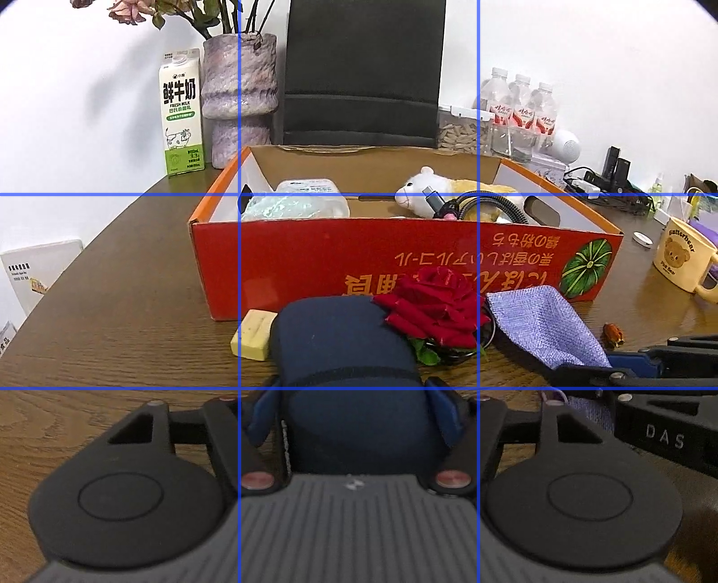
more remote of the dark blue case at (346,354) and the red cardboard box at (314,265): red cardboard box
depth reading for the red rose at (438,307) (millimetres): 160
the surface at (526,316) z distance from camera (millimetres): 206
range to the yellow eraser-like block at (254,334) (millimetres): 188
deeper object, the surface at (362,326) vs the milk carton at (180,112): milk carton at (180,112)
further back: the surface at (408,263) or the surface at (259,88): surface at (259,88)
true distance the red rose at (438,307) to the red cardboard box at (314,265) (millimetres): 75
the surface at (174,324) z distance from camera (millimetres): 207
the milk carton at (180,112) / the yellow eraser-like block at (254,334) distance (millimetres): 499
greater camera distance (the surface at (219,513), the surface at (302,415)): surface at (302,415)
